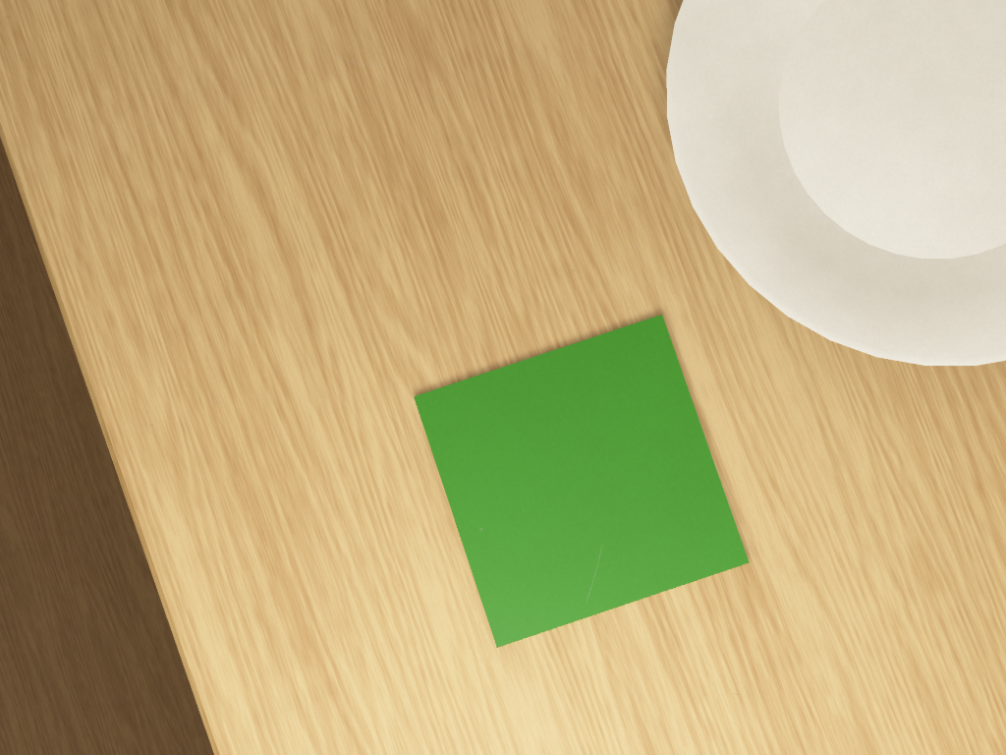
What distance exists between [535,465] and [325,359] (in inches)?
3.35

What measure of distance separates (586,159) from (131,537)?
710 mm

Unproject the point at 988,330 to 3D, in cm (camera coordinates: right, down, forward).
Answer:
(17.1, -1.6, 80.6)

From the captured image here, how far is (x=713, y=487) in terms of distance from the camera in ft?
2.67

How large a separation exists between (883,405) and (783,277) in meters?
0.06

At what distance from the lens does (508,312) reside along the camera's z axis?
2.713ft

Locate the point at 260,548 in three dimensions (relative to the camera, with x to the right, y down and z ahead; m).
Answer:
(-0.086, 0.061, 0.814)

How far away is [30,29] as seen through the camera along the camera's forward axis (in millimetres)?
844

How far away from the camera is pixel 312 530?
2.674 feet

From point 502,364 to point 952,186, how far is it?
176 mm

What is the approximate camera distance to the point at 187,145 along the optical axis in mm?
837

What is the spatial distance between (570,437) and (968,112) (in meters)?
0.19

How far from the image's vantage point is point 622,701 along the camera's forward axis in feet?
2.64

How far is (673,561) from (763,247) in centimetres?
11.6

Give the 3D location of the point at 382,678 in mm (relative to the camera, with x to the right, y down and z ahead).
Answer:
(-43, 106, 807)

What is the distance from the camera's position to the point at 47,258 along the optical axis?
2.726 ft

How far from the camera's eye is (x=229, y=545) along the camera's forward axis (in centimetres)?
81.4

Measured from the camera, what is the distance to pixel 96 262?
0.83 meters
